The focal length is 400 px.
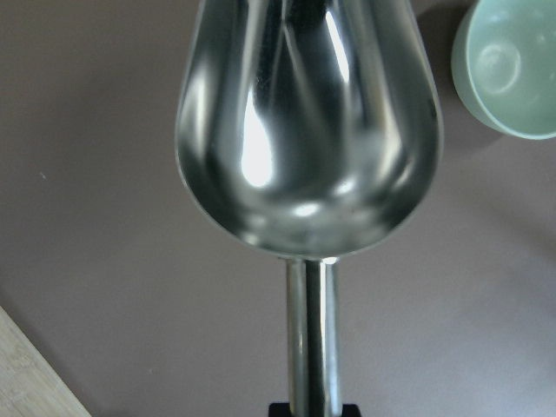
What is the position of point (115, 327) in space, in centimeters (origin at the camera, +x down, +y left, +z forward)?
(10.4, 14.2, 34.8)

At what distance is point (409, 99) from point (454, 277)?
0.294 metres

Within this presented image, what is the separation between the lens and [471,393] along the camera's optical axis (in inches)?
16.35

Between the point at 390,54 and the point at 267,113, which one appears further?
the point at 390,54

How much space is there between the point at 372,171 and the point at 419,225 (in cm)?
27.4

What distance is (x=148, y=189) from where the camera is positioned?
338mm

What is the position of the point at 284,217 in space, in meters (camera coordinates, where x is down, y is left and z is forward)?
(0.003, -0.002, 0.125)

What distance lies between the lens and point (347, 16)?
0.139m

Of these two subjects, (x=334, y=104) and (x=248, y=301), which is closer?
(x=334, y=104)

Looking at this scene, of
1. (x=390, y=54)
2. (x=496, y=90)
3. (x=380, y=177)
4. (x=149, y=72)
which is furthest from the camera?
(x=496, y=90)

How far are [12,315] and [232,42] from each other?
12.61 inches

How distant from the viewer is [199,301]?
1.172ft

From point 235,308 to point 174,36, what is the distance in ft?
0.782

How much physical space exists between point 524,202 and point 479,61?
14.6cm

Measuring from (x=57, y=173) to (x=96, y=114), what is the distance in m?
0.057

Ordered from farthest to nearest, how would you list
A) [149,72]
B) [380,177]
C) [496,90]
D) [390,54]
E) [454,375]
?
[454,375]
[496,90]
[149,72]
[390,54]
[380,177]

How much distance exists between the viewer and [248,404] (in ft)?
1.238

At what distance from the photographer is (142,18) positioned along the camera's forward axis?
32.1 cm

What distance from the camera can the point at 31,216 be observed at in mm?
326

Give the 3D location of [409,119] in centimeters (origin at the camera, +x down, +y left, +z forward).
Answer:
(-3.1, -4.7, 14.4)

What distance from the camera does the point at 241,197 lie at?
12.9cm

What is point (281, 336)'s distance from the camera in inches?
14.74

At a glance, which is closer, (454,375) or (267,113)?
(267,113)
